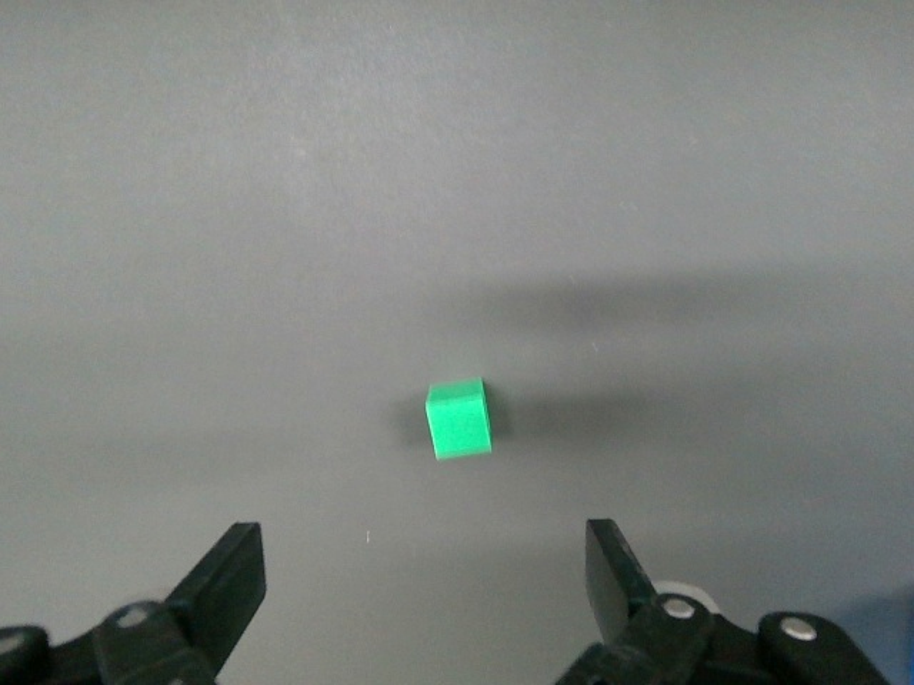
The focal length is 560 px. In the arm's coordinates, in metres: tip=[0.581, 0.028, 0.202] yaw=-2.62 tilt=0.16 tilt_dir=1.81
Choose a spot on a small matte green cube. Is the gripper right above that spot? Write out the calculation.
Small matte green cube: pixel (454, 406)
Spot straight below the gripper: (459, 368)
Offset right in the picture ≈ -0.002 m
Offset up in the picture ≈ -0.015 m
Picture right, in the arm's axes = (cos(yaw), sin(yaw)) = (cos(-2.62), sin(-2.62)) = (-0.867, -0.498)
Picture up, in the arm's axes = (-sin(yaw), cos(yaw)) = (0.498, -0.867)
Move = offset right * picture right + offset up * picture up = -0.002 * (-0.867, -0.498) + (-0.015) * (0.498, -0.867) = (-0.006, 0.014) m
New position = tip + move = (0.581, 0.028) + (-0.006, 0.014) = (0.575, 0.042) m
Length of the move = sqrt((-0.006)^2 + 0.014^2) = 0.015 m
Lined up (within 0.02 m)? 0.015 < 0.02, so yes
